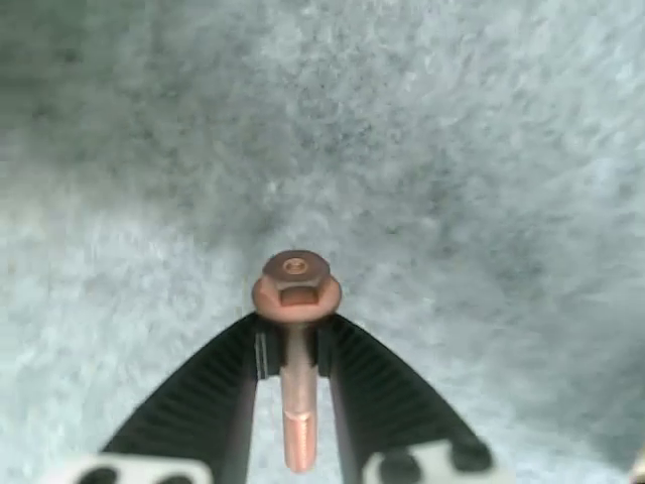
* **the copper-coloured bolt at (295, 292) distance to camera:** 11.1cm
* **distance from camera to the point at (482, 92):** 12.4cm
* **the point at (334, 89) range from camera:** 11.6cm
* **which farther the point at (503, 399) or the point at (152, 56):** The point at (503, 399)
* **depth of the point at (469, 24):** 11.4cm
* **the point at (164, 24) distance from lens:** 10.2cm
